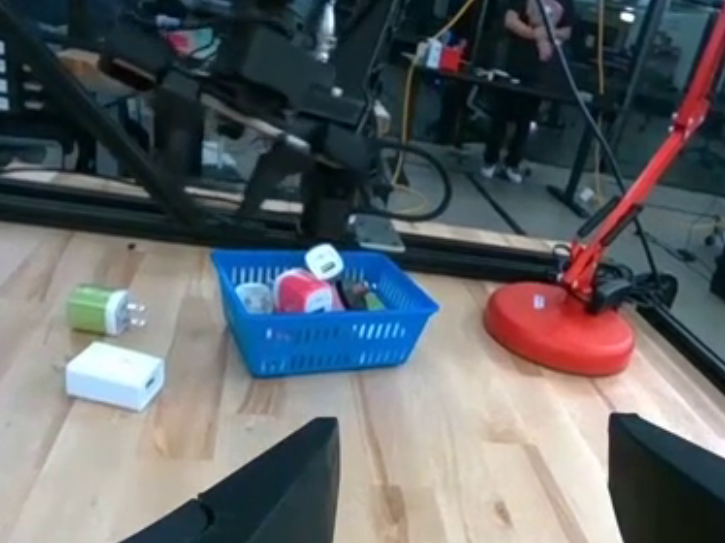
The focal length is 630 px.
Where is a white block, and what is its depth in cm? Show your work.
Location: (113, 375)
Edge pixels: (108, 404), (121, 348)
Apparent span = √((121 − 108)² + (404 − 348)²) = 57 px
Actual span ≈ 3.7 cm
Distance = focal length × actual span / apparent span = 630 × 3.7 / 57 = 40.9 cm
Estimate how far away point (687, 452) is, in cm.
8.8
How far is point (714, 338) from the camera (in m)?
2.959
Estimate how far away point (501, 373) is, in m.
0.540
